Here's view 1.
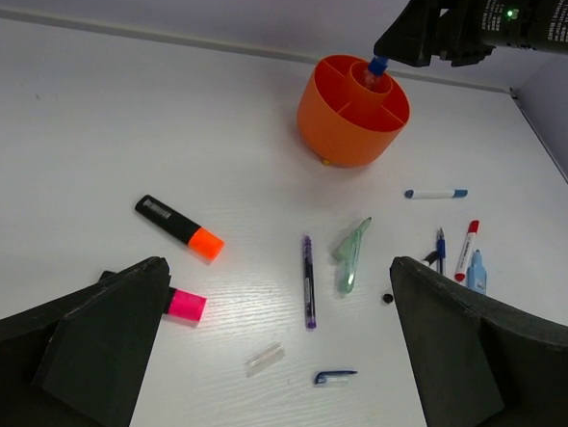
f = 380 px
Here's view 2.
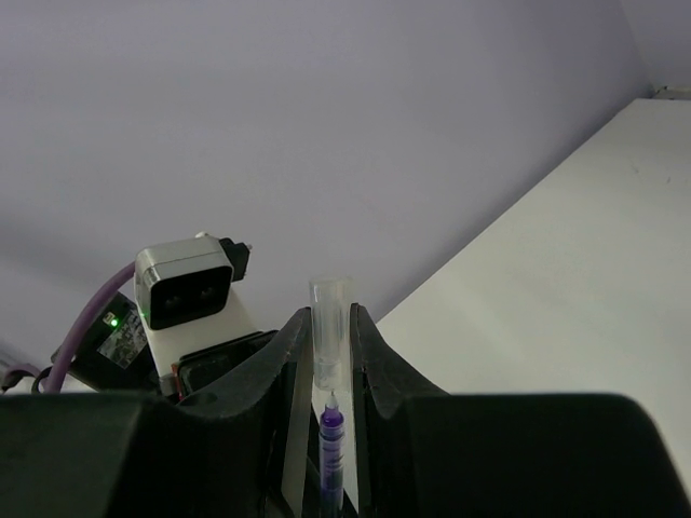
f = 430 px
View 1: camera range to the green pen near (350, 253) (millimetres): 474
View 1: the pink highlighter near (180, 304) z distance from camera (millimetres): 368
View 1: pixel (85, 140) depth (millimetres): 447
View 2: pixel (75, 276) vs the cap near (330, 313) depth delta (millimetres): 473
